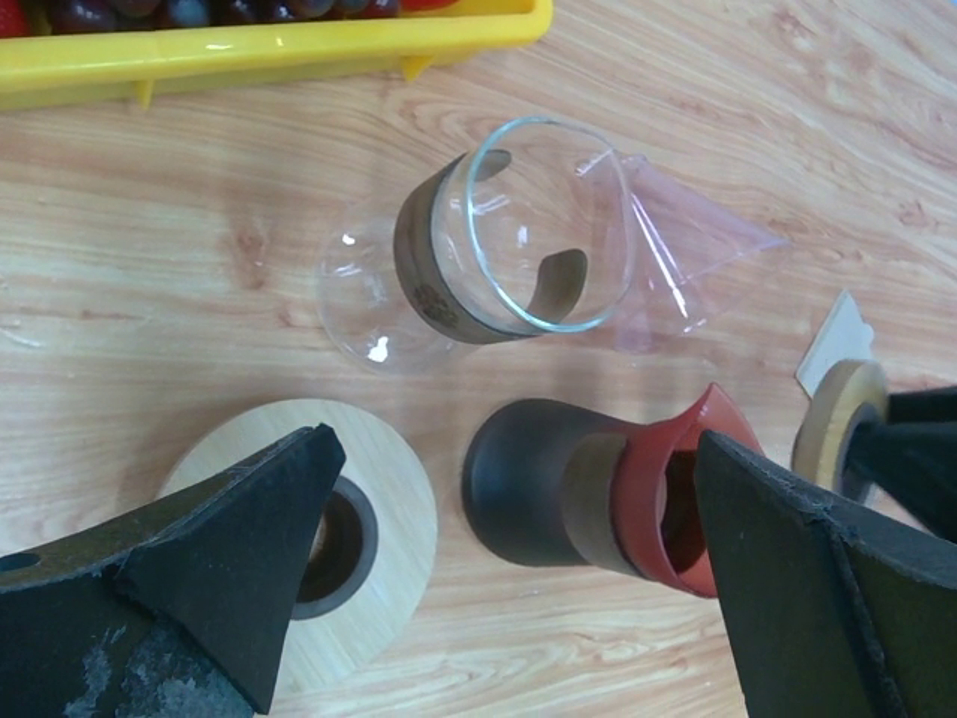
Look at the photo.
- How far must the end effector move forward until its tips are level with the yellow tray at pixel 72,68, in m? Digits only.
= 0.118
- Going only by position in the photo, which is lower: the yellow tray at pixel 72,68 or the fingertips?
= the fingertips
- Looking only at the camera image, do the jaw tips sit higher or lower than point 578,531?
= higher
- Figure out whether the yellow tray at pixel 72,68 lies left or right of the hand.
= left
